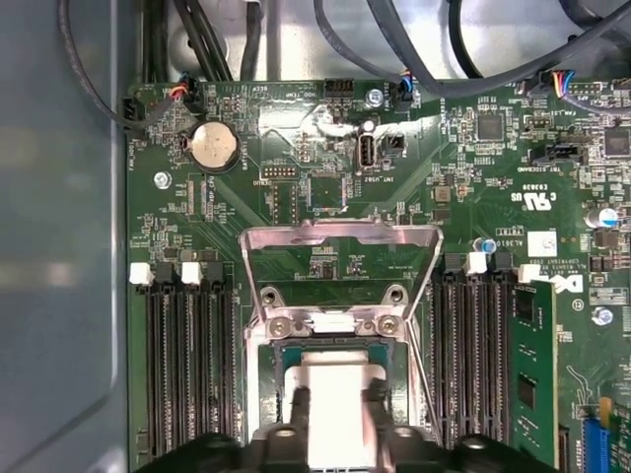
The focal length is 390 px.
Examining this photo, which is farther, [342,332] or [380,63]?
[380,63]

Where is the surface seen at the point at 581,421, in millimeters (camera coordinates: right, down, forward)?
(121, 81, 175)

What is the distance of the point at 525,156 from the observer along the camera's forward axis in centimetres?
17.6

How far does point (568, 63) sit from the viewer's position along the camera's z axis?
0.617 ft

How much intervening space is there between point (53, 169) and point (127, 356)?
0.085 metres

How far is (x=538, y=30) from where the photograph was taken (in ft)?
0.627

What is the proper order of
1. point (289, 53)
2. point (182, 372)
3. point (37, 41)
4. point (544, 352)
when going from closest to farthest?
point (37, 41)
point (544, 352)
point (182, 372)
point (289, 53)

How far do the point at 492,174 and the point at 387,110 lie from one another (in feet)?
0.182

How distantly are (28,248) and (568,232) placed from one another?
0.211 m

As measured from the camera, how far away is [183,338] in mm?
170

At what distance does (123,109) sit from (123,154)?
0.064 feet

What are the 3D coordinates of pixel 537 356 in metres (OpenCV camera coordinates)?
(0.087, 0.044, 0.150)

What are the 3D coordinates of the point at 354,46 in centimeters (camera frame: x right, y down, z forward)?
(2.0, -9.5, 19.0)

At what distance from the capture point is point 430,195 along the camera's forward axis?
0.176 meters

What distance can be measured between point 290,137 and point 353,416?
12.0 cm

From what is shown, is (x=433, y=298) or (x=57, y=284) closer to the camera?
(x=57, y=284)

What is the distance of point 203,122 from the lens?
169 millimetres

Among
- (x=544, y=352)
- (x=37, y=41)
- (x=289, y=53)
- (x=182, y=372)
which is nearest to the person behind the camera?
(x=37, y=41)

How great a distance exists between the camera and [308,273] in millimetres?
174

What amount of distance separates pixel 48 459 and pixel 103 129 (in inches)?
4.79

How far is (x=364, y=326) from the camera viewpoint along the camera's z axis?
0.553 feet

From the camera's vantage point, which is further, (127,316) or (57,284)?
(127,316)

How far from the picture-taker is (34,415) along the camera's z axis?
0.118m
